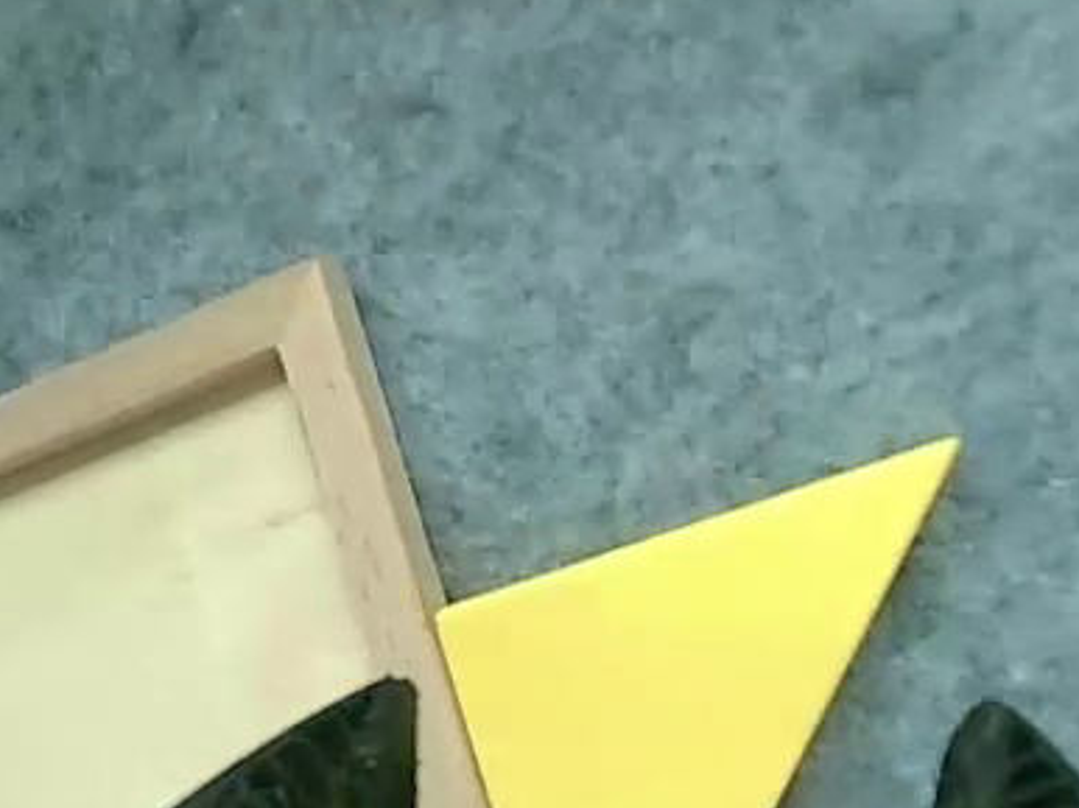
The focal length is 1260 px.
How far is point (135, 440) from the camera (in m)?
0.187
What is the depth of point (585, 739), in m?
0.159
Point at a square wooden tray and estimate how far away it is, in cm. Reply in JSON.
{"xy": [4, 633], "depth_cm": 19.5}
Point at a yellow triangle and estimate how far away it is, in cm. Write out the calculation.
Location: (644, 686)
Edge pixels: (440, 612), (783, 789)
Apparent span = sqrt((783 - 440)^2 + (789 - 612)^2) = 386 px
True span: about 4.8 cm
Distance = focal length * true span / apparent span = 1260 * 4.8 / 386 = 15.7 cm
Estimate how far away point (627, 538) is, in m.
0.165
